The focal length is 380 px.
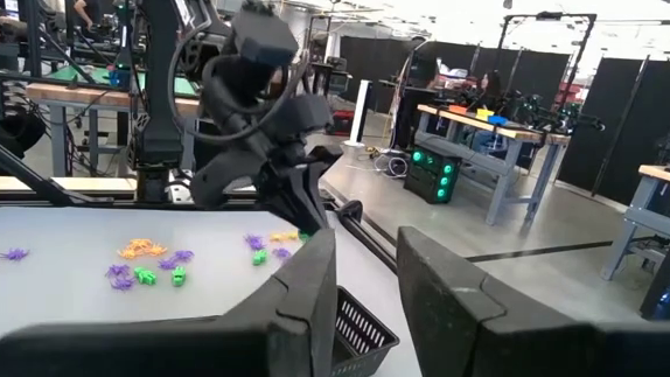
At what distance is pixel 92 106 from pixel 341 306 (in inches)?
62.67

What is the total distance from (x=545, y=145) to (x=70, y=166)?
377.0 centimetres

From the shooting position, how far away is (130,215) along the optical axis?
0.67 meters

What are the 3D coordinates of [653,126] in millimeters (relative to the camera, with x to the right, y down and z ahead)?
(3405, -662, 4106)

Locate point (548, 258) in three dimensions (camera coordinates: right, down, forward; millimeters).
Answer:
(1628, 536, 2929)

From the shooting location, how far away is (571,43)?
4.27 meters

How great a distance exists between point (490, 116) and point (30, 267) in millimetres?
3587

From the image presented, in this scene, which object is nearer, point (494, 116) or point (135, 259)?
point (135, 259)

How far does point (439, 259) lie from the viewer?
0.08 metres

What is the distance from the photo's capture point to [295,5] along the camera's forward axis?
16.557 feet

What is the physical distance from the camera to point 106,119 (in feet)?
9.56

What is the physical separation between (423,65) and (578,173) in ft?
8.56

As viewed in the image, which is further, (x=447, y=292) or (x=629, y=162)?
(x=629, y=162)

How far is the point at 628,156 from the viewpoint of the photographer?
432.6 cm

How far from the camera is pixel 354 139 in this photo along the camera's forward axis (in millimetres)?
5107

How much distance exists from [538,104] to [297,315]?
12.801 feet

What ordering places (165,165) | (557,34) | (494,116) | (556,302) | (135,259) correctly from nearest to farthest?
1. (135,259)
2. (165,165)
3. (556,302)
4. (494,116)
5. (557,34)

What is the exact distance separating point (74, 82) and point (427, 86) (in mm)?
3126

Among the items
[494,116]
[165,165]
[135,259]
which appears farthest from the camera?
[494,116]

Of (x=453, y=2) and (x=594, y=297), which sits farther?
(x=453, y=2)

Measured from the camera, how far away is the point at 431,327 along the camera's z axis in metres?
0.08

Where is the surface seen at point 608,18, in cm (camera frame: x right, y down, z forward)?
(313.0, -195.0, 436.6)

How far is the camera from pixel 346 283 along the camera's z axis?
0.58 meters
